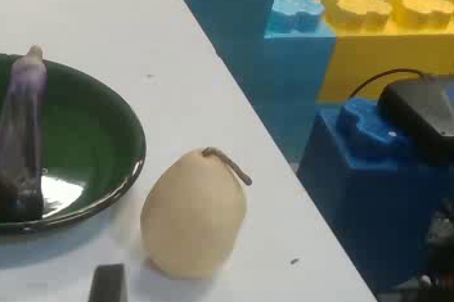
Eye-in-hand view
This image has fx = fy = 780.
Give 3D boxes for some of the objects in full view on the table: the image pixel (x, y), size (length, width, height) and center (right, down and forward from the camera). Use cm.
beige pear: [192, 217]; [6.6, 4.3, 8.9]; [-2.3, 5.1, 52.6] cm

